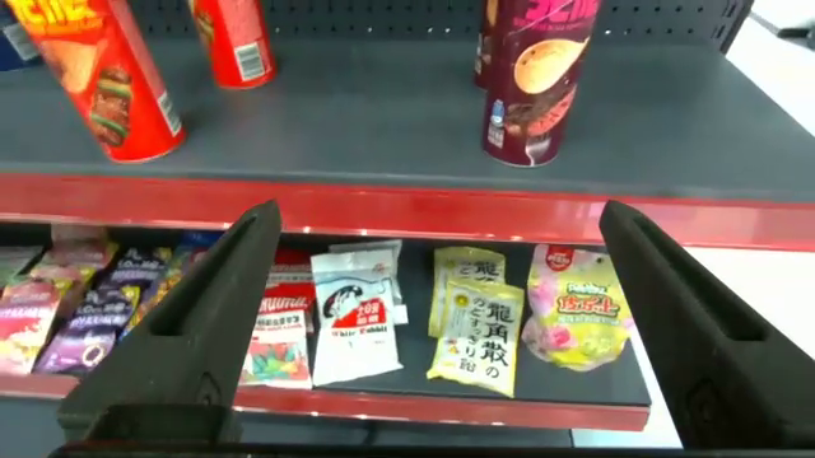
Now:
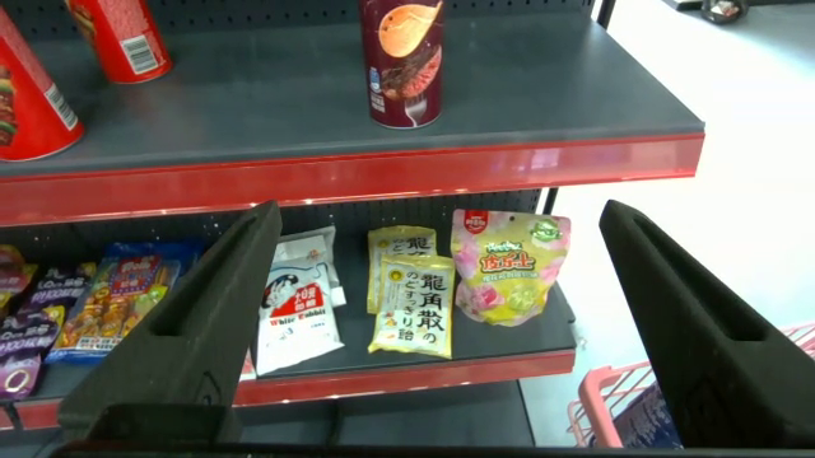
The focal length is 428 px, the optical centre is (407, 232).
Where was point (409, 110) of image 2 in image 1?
[530, 148]
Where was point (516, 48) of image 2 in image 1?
[636, 83]
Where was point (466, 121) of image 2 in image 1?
[588, 164]
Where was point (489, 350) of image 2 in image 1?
[555, 395]
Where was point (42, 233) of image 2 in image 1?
hidden
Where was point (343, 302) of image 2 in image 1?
[405, 321]
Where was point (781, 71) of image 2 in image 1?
out of view
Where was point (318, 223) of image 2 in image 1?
hidden
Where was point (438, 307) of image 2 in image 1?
[504, 340]
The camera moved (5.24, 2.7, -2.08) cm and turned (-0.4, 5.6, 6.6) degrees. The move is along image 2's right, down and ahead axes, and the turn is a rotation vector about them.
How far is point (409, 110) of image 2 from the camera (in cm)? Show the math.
Match in image 1: (530, 148)
Lens distortion: small
Without the rotation = (530, 148) rotated by (0.4, -5.6, -6.6) degrees = (476, 136)
Parallax in x = 476 - 409 = 67 px
Pixels from centre = 476 - 407 = 69 px
Depth = (focal length * move right - pixels from centre * move ahead) / parallax = (428 * 5.24 - 69 * (-2.08)) / 67 = (2242.72 - (-143.52)) / 67 = 2386.24 / 67 = 35.6 cm
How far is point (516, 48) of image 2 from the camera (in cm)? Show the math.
Match in image 1: (636, 83)
Lens distortion: small
Without the rotation = (636, 83) rotated by (0.4, -5.6, -6.6) degrees = (568, 64)
Parallax in x = 568 - 516 = 52 px
Pixels from centre = 568 - 407 = 161 px
Depth = (focal length * move right - pixels from centre * move ahead) / parallax = (428 * 5.24 - 161 * (-2.08)) / 52 = (2242.72 - (-334.88)) / 52 = 2577.6 / 52 = 49.6 cm
